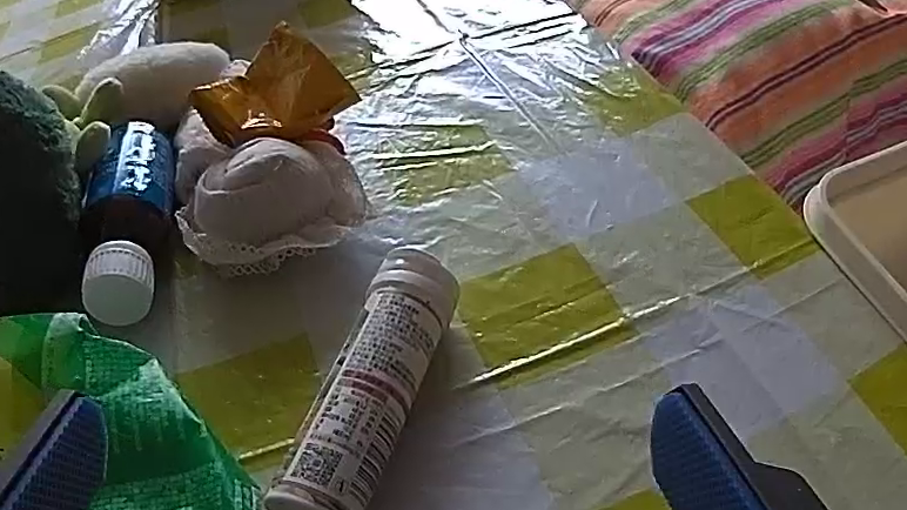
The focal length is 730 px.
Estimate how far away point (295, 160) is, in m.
0.305
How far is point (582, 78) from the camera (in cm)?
39.0
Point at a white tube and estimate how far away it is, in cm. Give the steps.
Pixel: (364, 395)
Opposite edges: (327, 375), (409, 415)
Apparent size = √((409 - 327)² + (415 - 375)²) = 91 px
Actual size ≈ 2.9 cm
Distance from the camera = focal length · actual size / apparent size = 730 · 2.9 / 91 = 23.3 cm
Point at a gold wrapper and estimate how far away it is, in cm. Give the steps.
Pixel: (273, 93)
Opposite edges: (221, 143), (330, 59)
Apparent size = √((330 - 221)² + (143 - 59)²) = 138 px
Actual size ≈ 6.5 cm
Distance from the camera = focal length · actual size / apparent size = 730 · 6.5 / 138 = 34.4 cm
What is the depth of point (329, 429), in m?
0.210
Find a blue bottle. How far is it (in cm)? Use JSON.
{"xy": [126, 201], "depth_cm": 31.0}
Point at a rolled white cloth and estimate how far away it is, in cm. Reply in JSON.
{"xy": [273, 188], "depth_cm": 29.9}
